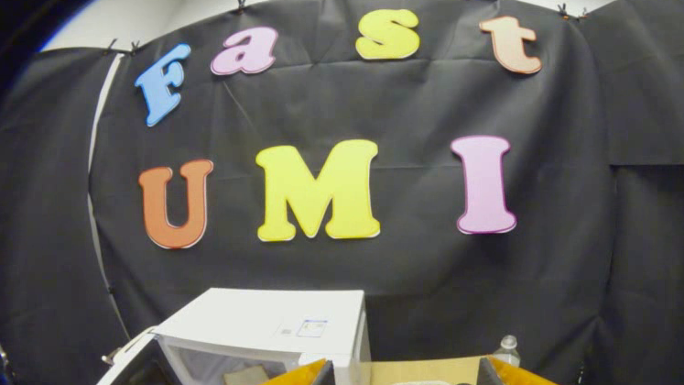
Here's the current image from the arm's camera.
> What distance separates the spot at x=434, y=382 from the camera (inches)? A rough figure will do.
Approximately 21 in.
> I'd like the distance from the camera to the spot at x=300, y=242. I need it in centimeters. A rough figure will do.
That's 86 cm.
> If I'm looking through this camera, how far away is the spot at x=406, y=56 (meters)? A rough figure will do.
The depth is 0.83 m.
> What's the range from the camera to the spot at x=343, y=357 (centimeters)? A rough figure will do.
38 cm, roughly.
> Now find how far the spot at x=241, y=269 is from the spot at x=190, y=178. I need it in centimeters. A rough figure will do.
I'd say 39 cm.
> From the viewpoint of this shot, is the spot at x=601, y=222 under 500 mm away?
No.
